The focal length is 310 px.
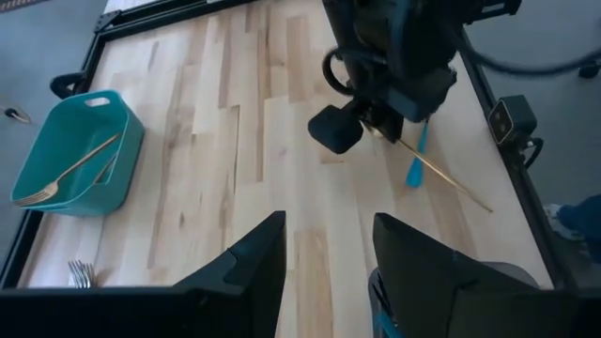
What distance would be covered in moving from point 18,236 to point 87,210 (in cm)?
15.5

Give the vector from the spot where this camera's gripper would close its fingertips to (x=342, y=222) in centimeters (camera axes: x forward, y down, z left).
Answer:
(28.4, 4.5, -4.1)

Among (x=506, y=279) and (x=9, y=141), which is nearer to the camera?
(x=506, y=279)

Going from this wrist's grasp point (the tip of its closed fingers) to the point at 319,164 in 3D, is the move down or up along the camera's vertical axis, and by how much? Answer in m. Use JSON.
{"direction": "up", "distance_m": 0.030}

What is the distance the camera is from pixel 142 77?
2.058ft

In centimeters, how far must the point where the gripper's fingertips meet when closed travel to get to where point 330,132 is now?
22.3

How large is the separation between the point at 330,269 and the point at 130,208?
334 mm

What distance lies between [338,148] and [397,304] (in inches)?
9.80

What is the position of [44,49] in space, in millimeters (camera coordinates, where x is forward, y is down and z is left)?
(2672, -1092, 2294)

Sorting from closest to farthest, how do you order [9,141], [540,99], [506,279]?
[506,279], [540,99], [9,141]

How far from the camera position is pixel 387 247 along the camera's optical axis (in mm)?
91

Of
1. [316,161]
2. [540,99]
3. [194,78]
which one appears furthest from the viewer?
[540,99]

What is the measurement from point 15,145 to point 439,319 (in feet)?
9.716

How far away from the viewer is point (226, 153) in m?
0.488

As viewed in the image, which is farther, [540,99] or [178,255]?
[540,99]

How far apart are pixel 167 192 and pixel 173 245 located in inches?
3.51

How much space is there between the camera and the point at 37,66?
2.580 metres

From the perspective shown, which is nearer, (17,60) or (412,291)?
(412,291)

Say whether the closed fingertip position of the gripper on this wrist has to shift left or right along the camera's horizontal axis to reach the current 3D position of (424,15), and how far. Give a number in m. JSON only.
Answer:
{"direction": "right", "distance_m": 0.076}

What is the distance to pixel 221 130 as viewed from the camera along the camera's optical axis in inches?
20.10

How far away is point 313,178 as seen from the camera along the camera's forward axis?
0.430 meters

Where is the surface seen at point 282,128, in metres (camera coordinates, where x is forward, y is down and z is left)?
(0.483, -0.070, 0.033)

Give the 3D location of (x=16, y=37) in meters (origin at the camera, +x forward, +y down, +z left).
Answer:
(2.878, -1.288, 2.731)

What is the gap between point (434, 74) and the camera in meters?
0.278

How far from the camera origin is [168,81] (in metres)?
0.601

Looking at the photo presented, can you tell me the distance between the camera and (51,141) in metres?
0.509

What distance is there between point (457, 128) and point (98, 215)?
0.566 metres
